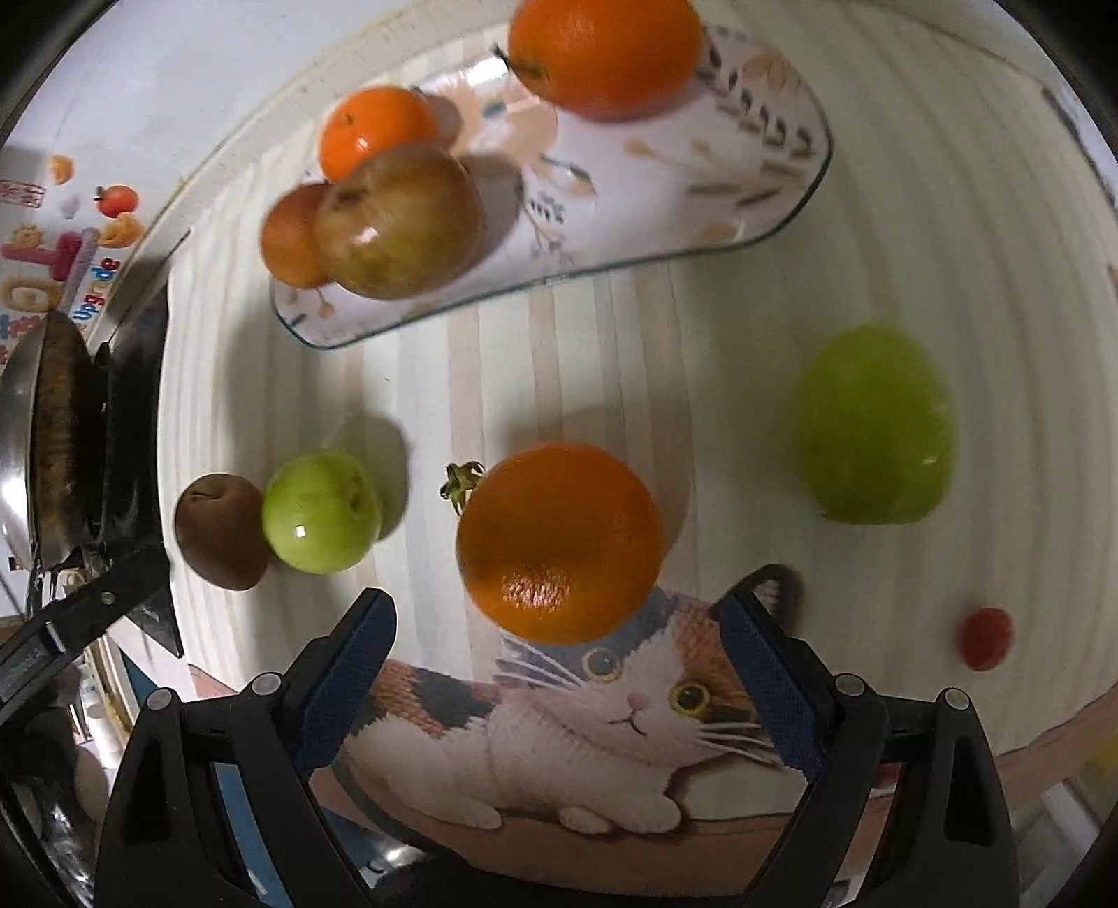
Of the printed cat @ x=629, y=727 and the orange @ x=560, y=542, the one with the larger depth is the printed cat.
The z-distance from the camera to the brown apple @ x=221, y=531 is 17 cm.
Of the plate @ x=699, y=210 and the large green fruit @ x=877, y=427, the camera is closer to the large green fruit.
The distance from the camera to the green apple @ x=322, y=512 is 15 cm.
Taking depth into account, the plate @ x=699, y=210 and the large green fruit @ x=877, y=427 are 10 cm apart.
